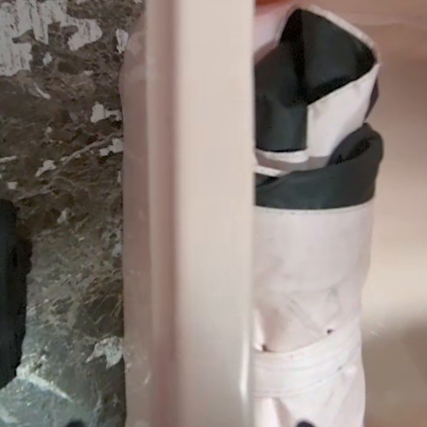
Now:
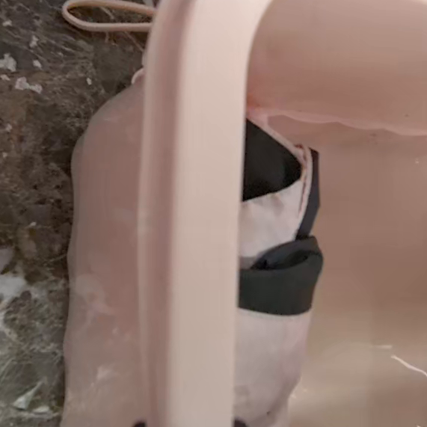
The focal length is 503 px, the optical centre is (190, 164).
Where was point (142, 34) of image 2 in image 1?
out of view
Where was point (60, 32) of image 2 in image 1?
out of view
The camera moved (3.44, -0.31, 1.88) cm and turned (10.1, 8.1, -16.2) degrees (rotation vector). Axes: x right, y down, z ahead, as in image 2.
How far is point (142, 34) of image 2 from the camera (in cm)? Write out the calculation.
Same point in image 1: out of view, so can't triangulate
Estimated depth ≈ 22.6 cm
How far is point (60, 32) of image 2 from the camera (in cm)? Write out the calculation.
Same point in image 1: out of view, so can't triangulate
Estimated depth ≈ 20.9 cm
